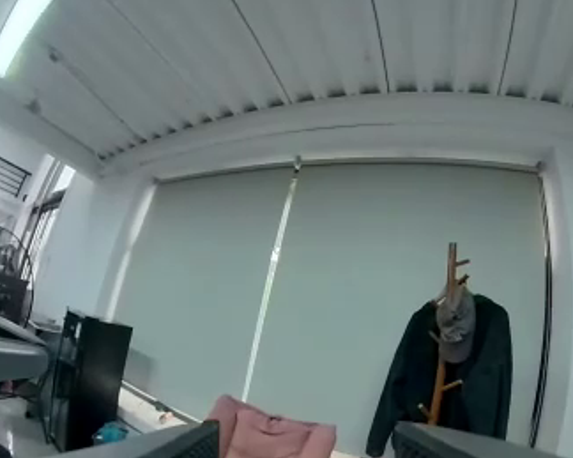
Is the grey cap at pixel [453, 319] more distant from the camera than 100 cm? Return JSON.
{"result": false}
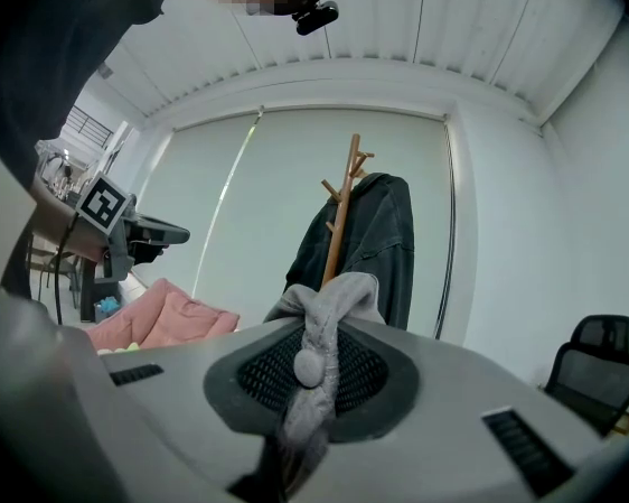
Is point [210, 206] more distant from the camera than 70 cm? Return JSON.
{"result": true}
